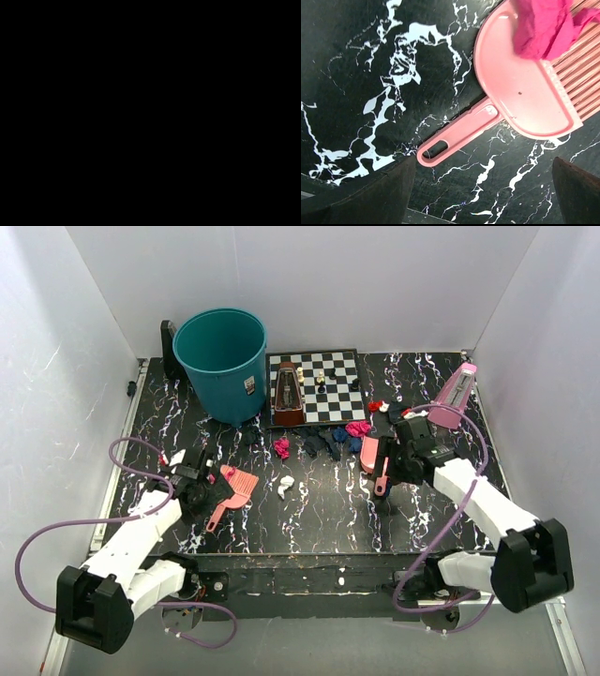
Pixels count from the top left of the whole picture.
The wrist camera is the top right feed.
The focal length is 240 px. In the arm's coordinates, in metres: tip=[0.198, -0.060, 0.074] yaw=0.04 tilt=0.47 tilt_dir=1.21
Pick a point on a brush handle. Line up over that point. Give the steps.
Brush handle: at (455, 134)
Where the gripper would land: (470, 125)
Gap right in the picture ~ -0.012 m
Gap up in the picture ~ -0.008 m
Picture right, in the arm's axes = (cos(yaw), sin(yaw)) = (cos(0.04), sin(0.04)) = (0.999, 0.040)
Picture up, in the arm's axes = (-sin(yaw), cos(yaw)) = (-0.040, 0.999)
Move = gap right * picture right + gap up * picture up = -0.012 * (0.999, 0.040) + (-0.008) * (-0.040, 0.999) = (-0.012, -0.008) m
Goal = tip + move = (0.198, -0.060) + (-0.012, -0.008) = (0.186, -0.068) m
Distance to move = sqrt((-0.012)**2 + (-0.008)**2) = 0.014 m
Lined up before moving (within 0.02 m)? 0.014 < 0.02, so yes
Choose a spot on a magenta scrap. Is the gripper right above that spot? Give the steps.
Magenta scrap: at (549, 20)
Where the gripper would land: (470, 125)
Gap right in the picture ~ 0.048 m
Gap up in the picture ~ 0.080 m
Picture right, in the arm's axes = (cos(yaw), sin(yaw)) = (cos(0.04), sin(0.04)) = (0.999, 0.040)
Picture up, in the arm's axes = (-sin(yaw), cos(yaw)) = (-0.040, 0.999)
Move = gap right * picture right + gap up * picture up = 0.048 * (0.999, 0.040) + 0.080 * (-0.040, 0.999) = (0.045, 0.082) m
Goal = tip + move = (0.198, -0.060) + (0.045, 0.082) = (0.243, 0.022) m
Distance to move = sqrt(0.045**2 + 0.082**2) = 0.094 m
Lined up (within 0.02 m)? 0.094 >= 0.02, so no
